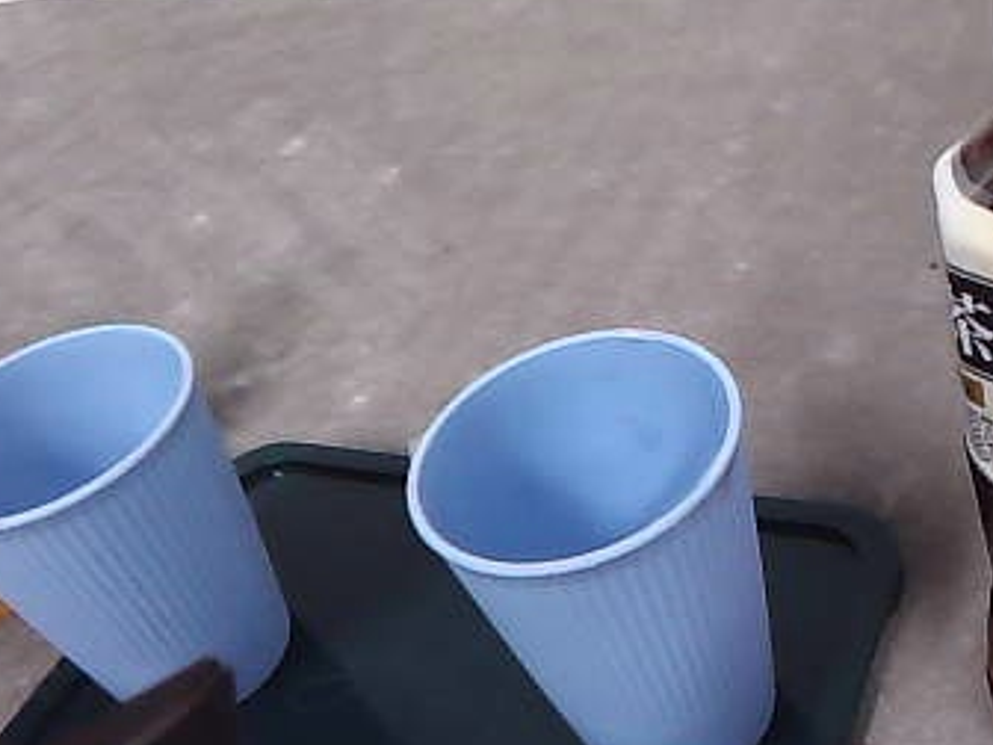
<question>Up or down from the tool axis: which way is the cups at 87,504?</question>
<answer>down</answer>
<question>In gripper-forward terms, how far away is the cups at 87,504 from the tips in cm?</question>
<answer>20.6 cm</answer>
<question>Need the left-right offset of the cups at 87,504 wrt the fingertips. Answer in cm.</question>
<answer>15.5 cm left</answer>
